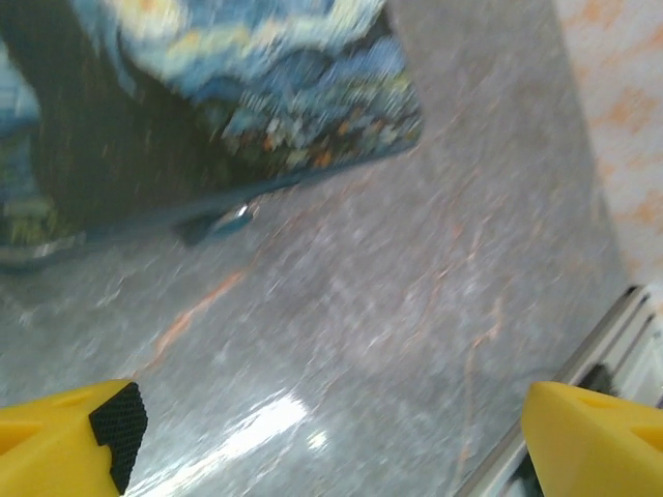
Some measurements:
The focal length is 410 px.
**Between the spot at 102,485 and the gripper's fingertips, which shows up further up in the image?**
the gripper's fingertips

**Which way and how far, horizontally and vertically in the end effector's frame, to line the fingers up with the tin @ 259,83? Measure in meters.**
left 0.025; up 0.063

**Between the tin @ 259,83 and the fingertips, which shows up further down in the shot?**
the fingertips

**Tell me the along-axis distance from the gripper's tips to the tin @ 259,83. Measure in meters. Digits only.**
0.077

